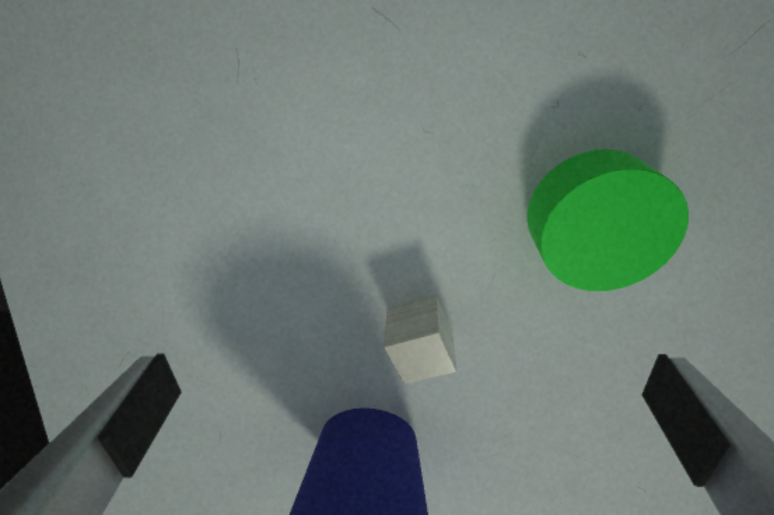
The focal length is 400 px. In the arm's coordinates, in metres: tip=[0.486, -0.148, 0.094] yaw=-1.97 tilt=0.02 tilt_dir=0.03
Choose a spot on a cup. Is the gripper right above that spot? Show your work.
Cup: pixel (360, 497)
Where the gripper would land: (410, 198)
Gap right in the picture ≈ -0.024 m
Gap up in the picture ≈ -0.128 m
Picture right, in the arm's axes = (cos(yaw), sin(yaw)) = (cos(-1.97), sin(-1.97)) = (-0.389, -0.921)
Picture up, in the arm's axes = (-sin(yaw), cos(yaw)) = (0.921, -0.389)
Move = gap right · picture right + gap up · picture up = -0.024 · (-0.389, -0.921) + (-0.128) · (0.921, -0.389) = (-0.109, 0.072) m
Target = tip + move = (0.486, -0.148) + (-0.109, 0.072) = (0.377, -0.076) m
Length of the move = √((-0.109)² + 0.072²) = 0.131 m
Lined up (within 0.02 m)? 0.131 ≥ 0.02, so no
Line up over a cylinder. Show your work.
Cylinder: pixel (606, 220)
Where the gripper would land: (410, 198)
Gap right in the picture ≈ 0.072 m
Gap up in the picture ≈ 0.000 m
Picture right, in the arm's axes = (cos(yaw), sin(yaw)) = (cos(-1.97), sin(-1.97)) = (-0.389, -0.921)
Picture up, in the arm's axes = (-sin(yaw), cos(yaw)) = (0.921, -0.389)
Move = gap right · picture right + gap up · picture up = 0.072 · (-0.389, -0.921) + 0.000 · (0.921, -0.389) = (-0.028, -0.066) m
Target = tip + move = (0.486, -0.148) + (-0.028, -0.066) = (0.458, -0.214) m
Length of the move = √((-0.028)² + (-0.066)²) = 0.072 m
Lined up before the move (within 0.02 m)? 0.072 ≥ 0.02, so no
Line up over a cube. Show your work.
Cube: pixel (419, 340)
Where the gripper would land: (410, 198)
Gap right in the picture ≈ 0.003 m
Gap up in the picture ≈ -0.056 m
Picture right, in the arm's axes = (cos(yaw), sin(yaw)) = (cos(-1.97), sin(-1.97)) = (-0.389, -0.921)
Picture up, in the arm's axes = (-sin(yaw), cos(yaw)) = (0.921, -0.389)
Move = gap right · picture right + gap up · picture up = 0.003 · (-0.389, -0.921) + (-0.056) · (0.921, -0.389) = (-0.053, 0.019) m
Target = tip + move = (0.486, -0.148) + (-0.053, 0.019) = (0.433, -0.129) m
Length of the move = √((-0.053)² + 0.019²) = 0.056 m
Lined up before the move (within 0.02 m)? 0.056 ≥ 0.02, so no
